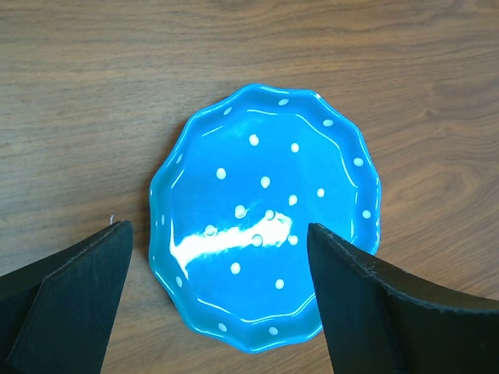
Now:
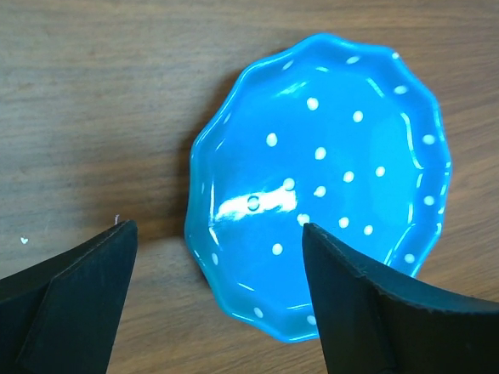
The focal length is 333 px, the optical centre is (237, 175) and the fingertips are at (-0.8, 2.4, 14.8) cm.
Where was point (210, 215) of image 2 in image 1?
[171, 243]
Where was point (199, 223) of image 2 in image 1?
[162, 251]
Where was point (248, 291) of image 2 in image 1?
[212, 308]
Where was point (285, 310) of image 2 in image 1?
[247, 324]
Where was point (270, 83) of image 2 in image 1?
[215, 126]
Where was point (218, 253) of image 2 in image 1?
[182, 276]
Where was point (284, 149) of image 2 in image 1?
[233, 180]
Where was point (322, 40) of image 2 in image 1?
[254, 89]
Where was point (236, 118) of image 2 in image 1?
[188, 158]
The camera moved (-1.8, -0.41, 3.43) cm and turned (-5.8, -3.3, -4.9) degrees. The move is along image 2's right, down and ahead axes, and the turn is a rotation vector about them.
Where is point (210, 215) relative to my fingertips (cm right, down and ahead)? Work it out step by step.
Same point in image 1: (171, 243)
Lens distortion: small
Corrected for the turn = (171, 243) rotated by (5.8, 3.3, 4.9) degrees = (188, 203)
Parallax in x = 188 - 210 = -22 px
Pixels from centre = 188 - 237 = -49 px
Depth = (focal length · move right - pixels from centre · move ahead) / parallax = (333 · (-1.8) - (-49) · 3.43) / (-22) = (-599.4 - (-168.07)) / (-22) = -431.33 / (-22) = 19.6 cm
Right of the camera = (x - centre x) · depth / focal length = (210 - 237) · 19.6 / 333 = -1.6 cm
Down from the camera = (y - centre y) · depth / focal length = (215 - 175) · 19.6 / 333 = 2.4 cm
From the fingertips = (right, down, depth) - fingertips = (-1.6, 2.4, 19.6) - (-0.8, 2.4, 14.8) = (-0.8, 0.0, 4.8) cm
Would closing now pinch that exact spot? no
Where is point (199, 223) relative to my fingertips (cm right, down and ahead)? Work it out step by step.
Same point in image 1: (162, 251)
Lens distortion: small
Corrected for the turn = (162, 251) rotated by (5.8, 3.3, 4.9) degrees = (178, 210)
Parallax in x = 178 - 199 = -21 px
Pixels from centre = 178 - 237 = -59 px
Depth = (focal length · move right - pixels from centre · move ahead) / parallax = (333 · (-1.8) - (-59) · 3.43) / (-21) = (-599.4 - (-202.37)) / (-21) = -397.03 / (-21) = 18.9 cm
Right of the camera = (x - centre x) · depth / focal length = (199 - 237) · 18.9 / 333 = -2.2 cm
Down from the camera = (y - centre y) · depth / focal length = (223 - 175) · 18.9 / 333 = 2.7 cm
From the fingertips = (right, down, depth) - fingertips = (-2.2, 2.7, 18.9) - (-0.8, 2.4, 14.8) = (-1.4, 0.3, 4.1) cm
Would closing now pinch that exact spot? no
